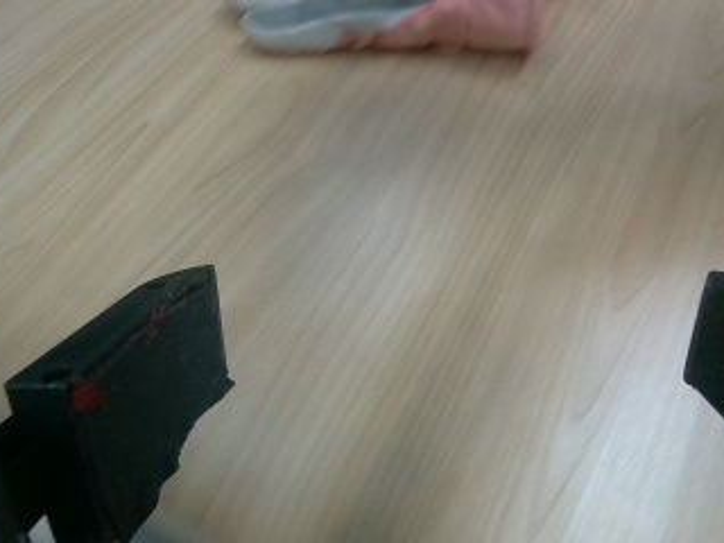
The camera sees the point at <143, 166> at a depth of 287 mm.
The front-to-back separation from the point at <550, 397> back to the point at <125, 28> is 135 mm.
The distance between the camera and the point at <428, 279> comes out to 240 mm.
From where the picture was taken, the point at <354, 102> is about 297 mm away.
From the viewpoint of this photo, the point at <283, 351> is 230 mm away.
